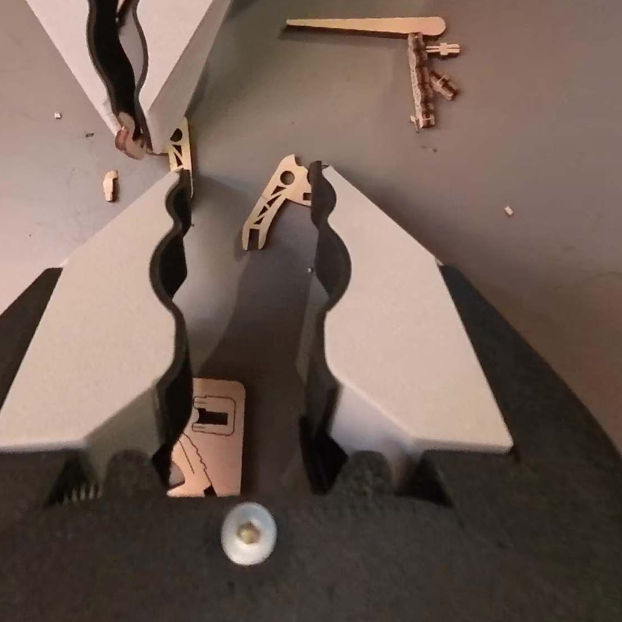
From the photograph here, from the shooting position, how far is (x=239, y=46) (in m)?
0.143

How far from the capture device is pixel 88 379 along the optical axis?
0.070 meters

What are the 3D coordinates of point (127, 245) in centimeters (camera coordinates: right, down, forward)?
(-4.1, -1.5, 9.4)

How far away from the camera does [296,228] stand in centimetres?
14.9

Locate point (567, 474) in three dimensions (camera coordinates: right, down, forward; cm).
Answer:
(3.2, 1.9, 6.9)

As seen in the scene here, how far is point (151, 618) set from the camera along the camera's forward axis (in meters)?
0.048

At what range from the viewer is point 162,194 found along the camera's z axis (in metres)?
0.110

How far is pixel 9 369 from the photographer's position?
0.069 m

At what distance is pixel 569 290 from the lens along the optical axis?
0.501 ft

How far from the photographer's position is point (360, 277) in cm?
9.2

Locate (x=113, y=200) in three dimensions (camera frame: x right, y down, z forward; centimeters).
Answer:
(-7.0, -4.0, 14.6)

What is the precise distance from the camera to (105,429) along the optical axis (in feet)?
0.213
